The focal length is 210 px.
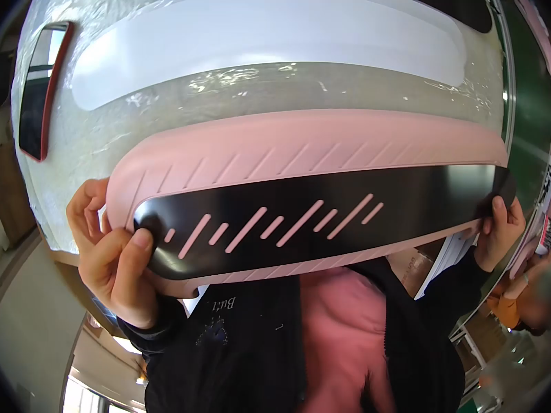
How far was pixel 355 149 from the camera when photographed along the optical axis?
0.125m

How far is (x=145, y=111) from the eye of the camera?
0.456 ft

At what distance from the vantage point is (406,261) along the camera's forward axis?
94.4 cm

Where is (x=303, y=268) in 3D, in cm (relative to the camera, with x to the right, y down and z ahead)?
(2.5, 5.6, 18.5)

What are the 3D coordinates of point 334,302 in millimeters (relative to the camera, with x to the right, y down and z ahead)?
(67, 110, 218)

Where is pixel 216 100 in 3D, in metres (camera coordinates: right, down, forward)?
(-0.047, -0.082, 0.146)

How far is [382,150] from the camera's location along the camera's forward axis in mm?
126

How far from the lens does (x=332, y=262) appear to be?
187 mm

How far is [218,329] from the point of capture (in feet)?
0.628

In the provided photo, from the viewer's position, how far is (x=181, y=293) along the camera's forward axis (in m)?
0.182

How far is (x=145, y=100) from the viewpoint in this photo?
0.438 ft

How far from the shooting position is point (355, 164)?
13.0cm

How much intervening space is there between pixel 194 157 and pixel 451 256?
1.822 ft
